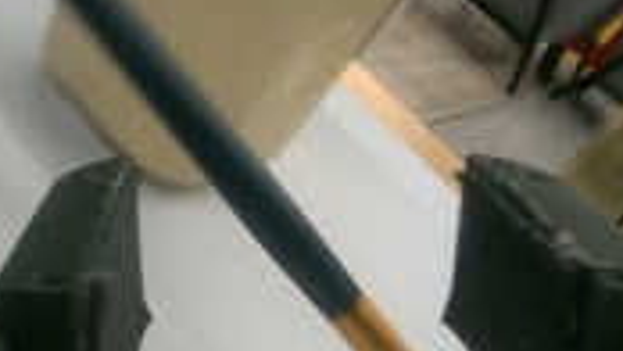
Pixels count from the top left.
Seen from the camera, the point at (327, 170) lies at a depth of 14.0 inches.
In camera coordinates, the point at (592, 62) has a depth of 166.0 inches.
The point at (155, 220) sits 10.2 inches from the camera.
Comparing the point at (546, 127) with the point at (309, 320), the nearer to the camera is the point at (309, 320).
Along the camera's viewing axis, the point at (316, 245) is 4.7 inches out.
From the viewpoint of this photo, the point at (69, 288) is 2.9 inches away.
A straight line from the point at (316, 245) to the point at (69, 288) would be 2.0 inches long.
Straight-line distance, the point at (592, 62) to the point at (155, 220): 168.0 inches.
